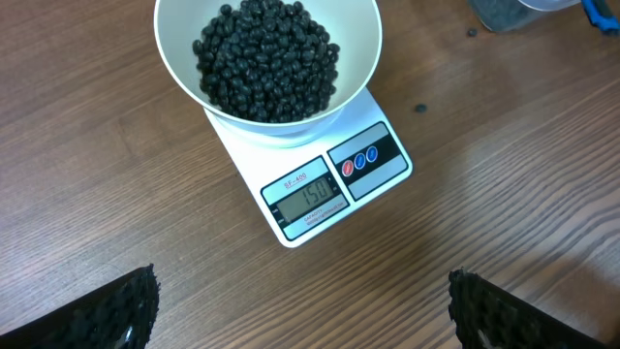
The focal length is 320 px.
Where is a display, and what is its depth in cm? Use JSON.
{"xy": [315, 194], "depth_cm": 29.4}
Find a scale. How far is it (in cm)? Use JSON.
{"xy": [317, 173], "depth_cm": 29.6}
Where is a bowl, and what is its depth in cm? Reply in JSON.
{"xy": [350, 18], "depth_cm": 27.4}
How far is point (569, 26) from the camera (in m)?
0.403
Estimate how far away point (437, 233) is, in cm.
32.2
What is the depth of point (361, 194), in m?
0.303
